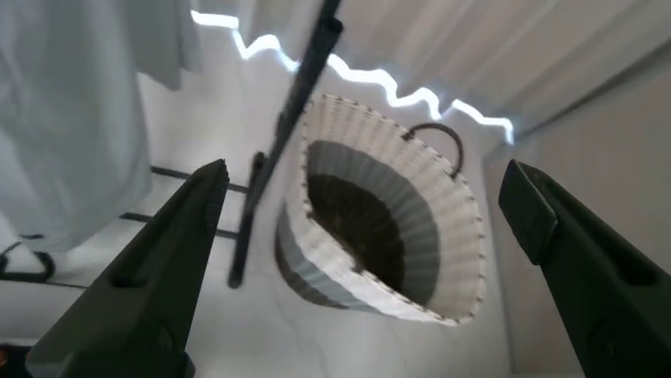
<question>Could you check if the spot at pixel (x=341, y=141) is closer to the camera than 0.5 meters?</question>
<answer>No</answer>
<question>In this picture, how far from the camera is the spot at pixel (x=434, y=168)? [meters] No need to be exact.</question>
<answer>0.85 meters or so.</answer>
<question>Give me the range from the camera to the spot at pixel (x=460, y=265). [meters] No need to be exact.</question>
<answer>It's 0.82 meters away.</answer>
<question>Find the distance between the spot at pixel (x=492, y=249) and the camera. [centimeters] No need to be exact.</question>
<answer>Somewhere near 141 centimeters.</answer>
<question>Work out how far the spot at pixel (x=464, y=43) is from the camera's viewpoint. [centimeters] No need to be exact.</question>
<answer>It's roughly 132 centimeters from the lens.</answer>
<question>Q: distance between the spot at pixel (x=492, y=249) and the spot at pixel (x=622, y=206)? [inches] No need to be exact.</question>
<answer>About 19 inches apart.</answer>
